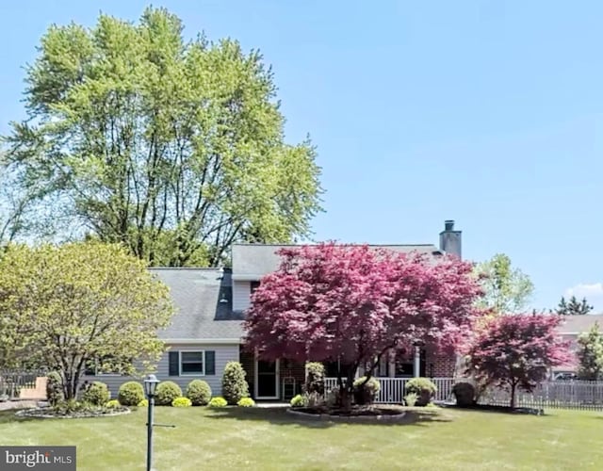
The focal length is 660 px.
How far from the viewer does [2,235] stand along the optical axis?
3328 centimetres

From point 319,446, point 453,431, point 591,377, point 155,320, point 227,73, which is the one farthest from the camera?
point 227,73

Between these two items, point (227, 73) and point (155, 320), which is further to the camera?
point (227, 73)

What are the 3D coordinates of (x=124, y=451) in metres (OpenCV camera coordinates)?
(-3.24, 3.97, 12.09)

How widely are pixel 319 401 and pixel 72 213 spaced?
18527 millimetres

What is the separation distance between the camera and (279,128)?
37.6m

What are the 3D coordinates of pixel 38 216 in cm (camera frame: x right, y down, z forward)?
(-1313, -96, 3284)

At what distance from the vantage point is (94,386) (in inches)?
787

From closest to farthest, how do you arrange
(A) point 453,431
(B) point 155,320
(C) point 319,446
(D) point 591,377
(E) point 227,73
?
(C) point 319,446 → (A) point 453,431 → (B) point 155,320 → (D) point 591,377 → (E) point 227,73

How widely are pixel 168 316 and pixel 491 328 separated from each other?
10432mm

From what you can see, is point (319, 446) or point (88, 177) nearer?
point (319, 446)

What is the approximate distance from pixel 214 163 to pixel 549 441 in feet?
77.2

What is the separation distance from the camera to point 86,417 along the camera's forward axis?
16859mm

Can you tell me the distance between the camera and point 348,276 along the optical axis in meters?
17.5

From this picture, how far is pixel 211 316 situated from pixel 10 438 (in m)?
10.8

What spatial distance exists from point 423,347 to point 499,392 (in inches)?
265

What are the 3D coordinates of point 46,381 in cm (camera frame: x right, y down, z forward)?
(-864, 497, 2233)

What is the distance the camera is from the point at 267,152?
3562 cm

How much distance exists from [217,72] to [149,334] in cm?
1959

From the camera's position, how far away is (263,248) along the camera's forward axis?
26.1 metres

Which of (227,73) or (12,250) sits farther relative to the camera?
(227,73)

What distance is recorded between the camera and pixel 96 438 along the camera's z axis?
1341 centimetres

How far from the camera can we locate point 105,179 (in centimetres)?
3150
